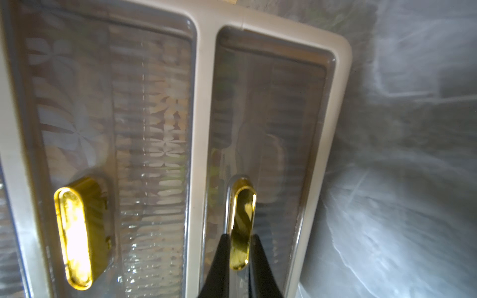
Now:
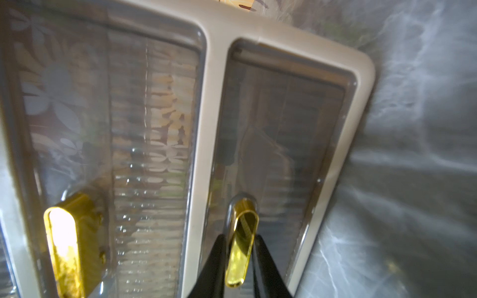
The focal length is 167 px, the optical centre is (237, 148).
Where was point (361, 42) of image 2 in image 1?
[338, 20]
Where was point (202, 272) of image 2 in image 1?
on the gripper
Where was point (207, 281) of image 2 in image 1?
on the gripper
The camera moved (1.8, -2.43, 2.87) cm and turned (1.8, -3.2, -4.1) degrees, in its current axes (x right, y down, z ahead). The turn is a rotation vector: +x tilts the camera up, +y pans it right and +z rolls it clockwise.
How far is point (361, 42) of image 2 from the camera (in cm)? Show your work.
Same point in image 1: (338, 20)
Lens distortion: small, but non-square pixels can throw off triangulation
Depth ≈ 10.0 cm
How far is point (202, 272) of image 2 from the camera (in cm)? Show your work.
Same point in image 1: it moves with the camera, so can't triangulate
Depth ≈ 6.7 cm
